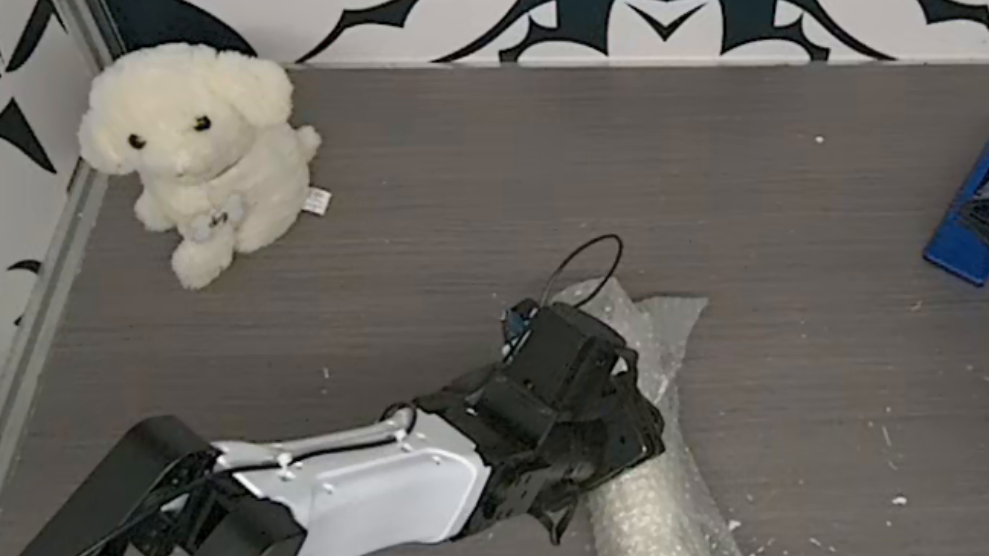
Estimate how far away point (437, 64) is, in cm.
126.2
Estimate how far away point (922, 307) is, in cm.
104.5
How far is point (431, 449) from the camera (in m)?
0.627
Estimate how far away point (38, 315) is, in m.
1.099
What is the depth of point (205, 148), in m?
0.944
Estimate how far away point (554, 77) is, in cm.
126.0
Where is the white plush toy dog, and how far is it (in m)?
(209, 144), 0.946 m
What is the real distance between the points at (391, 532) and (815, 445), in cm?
45.8
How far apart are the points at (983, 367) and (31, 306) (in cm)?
88.9
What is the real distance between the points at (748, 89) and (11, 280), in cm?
75.4
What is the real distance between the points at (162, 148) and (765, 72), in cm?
61.3
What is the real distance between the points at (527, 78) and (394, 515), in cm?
72.9
